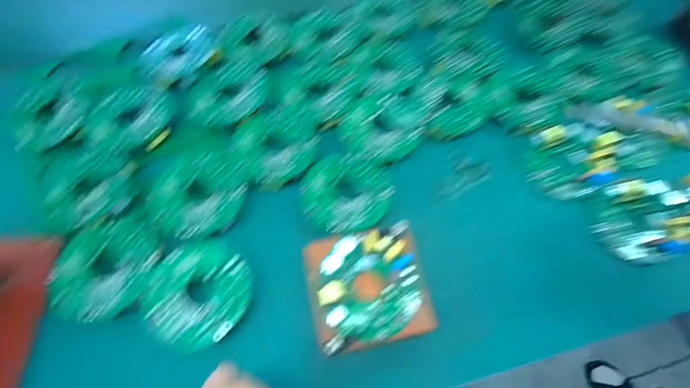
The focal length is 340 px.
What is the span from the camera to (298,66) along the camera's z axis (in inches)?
12.07

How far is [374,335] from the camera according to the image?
8.32 inches

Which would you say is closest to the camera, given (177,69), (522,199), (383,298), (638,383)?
(383,298)

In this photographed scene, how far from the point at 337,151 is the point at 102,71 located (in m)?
0.221

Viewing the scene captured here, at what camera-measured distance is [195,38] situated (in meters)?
0.319

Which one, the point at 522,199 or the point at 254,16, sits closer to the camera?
the point at 522,199

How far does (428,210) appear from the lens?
0.878ft

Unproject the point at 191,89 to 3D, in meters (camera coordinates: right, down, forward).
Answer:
(-0.132, -0.089, 0.294)

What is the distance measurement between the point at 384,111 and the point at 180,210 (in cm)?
17.9

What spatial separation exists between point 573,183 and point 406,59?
0.175 metres

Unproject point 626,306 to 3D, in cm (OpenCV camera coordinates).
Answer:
(20.7, 8.3, 25.4)

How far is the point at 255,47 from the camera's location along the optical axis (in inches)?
12.41

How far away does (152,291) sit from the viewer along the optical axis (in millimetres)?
225

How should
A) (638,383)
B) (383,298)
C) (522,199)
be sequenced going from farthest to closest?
(638,383) → (522,199) → (383,298)

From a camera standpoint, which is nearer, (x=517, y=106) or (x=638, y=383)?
(x=517, y=106)

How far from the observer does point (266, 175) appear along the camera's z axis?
0.265 meters

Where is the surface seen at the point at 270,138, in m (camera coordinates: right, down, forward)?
(-0.060, -0.045, 0.277)

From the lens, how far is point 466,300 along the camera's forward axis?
257mm

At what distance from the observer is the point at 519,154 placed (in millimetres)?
285

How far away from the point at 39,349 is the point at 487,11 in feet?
1.547

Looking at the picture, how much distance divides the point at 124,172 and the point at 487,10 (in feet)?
1.214

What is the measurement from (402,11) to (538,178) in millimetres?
207

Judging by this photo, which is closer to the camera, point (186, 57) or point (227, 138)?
point (227, 138)
